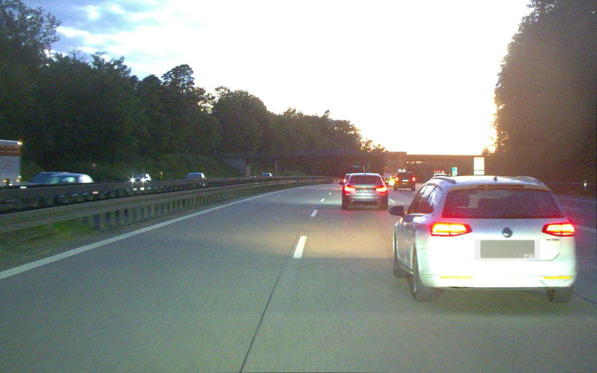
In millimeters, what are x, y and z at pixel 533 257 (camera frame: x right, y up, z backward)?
(2224, -695, -9983)

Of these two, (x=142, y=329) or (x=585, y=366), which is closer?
(x=585, y=366)

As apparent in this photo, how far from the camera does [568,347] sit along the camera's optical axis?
971 cm

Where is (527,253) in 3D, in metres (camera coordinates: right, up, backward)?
(2.16, -0.66, -10.00)

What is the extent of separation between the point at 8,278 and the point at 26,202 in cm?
761

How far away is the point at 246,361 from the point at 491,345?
8.13 feet

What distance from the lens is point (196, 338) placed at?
31.2 ft

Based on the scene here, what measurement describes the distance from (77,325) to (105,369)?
2.41 meters

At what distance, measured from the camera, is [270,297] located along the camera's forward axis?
12.6 m

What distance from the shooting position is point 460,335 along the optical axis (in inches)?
387

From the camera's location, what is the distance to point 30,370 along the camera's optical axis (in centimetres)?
800

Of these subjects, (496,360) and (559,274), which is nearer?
(496,360)

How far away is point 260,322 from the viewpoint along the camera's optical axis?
10430mm

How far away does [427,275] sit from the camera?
11861mm

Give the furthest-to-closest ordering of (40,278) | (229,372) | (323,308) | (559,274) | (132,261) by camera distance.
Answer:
(132,261), (40,278), (323,308), (559,274), (229,372)

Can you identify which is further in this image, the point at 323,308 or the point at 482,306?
the point at 323,308

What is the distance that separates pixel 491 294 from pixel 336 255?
8870mm

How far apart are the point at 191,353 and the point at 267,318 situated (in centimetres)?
220

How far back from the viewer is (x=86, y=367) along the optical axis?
8.13 meters

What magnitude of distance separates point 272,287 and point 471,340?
4453 millimetres

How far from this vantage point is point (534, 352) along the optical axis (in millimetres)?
9178

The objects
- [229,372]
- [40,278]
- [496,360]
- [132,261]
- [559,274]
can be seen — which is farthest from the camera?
[132,261]

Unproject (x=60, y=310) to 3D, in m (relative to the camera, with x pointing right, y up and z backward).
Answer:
(-2.52, -1.35, -11.39)
